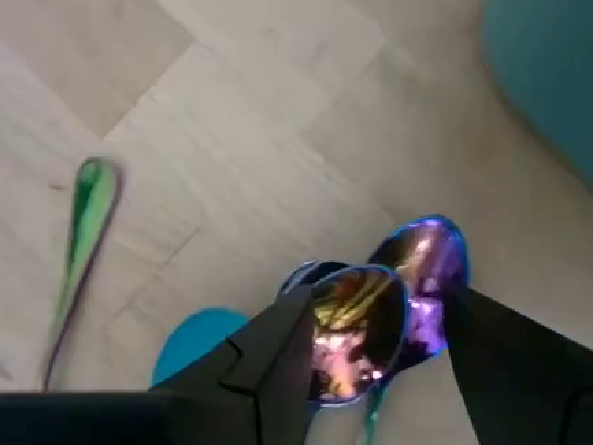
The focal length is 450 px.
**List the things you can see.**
Shiny multicoloured spoons, a green metallic handle, blue and teal objects, black gripper jaws

**camera to the spot at pixel (95, 110) distance pls
Report lengths in centimetres.**
16.0

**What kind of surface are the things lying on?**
They are on a pale, wood-look surface with visible plank seams.

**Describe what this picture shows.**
Black gripper jaws are positioned around shiny, iridescent spoons on a light wood-look surface, with a green metallic handle to the left and a teal object at the upper right.

**How far away from the viewer does the green spoon at (80, 237) sit (centimetres)?**
15.7

